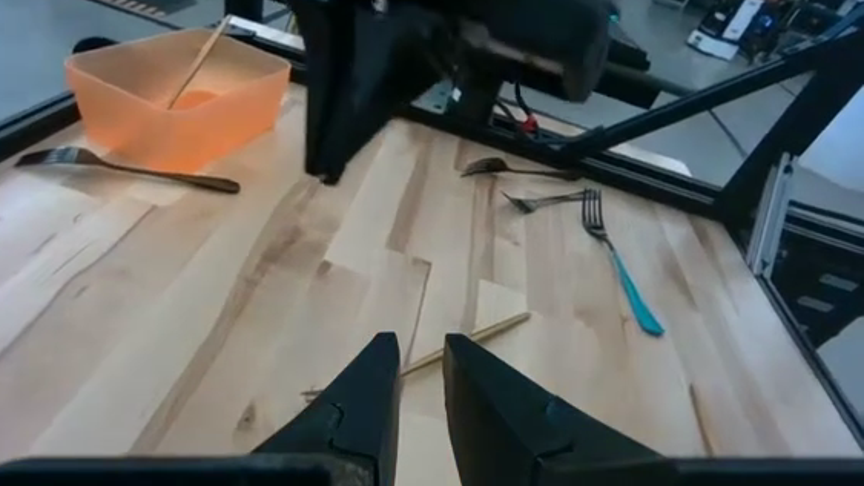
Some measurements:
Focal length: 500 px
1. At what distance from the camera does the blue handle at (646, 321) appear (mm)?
Around 441 millimetres
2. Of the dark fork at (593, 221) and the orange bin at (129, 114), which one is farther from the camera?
The dark fork
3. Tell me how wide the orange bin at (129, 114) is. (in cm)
Around 20 centimetres
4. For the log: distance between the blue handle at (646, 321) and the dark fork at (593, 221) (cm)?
Around 15 centimetres
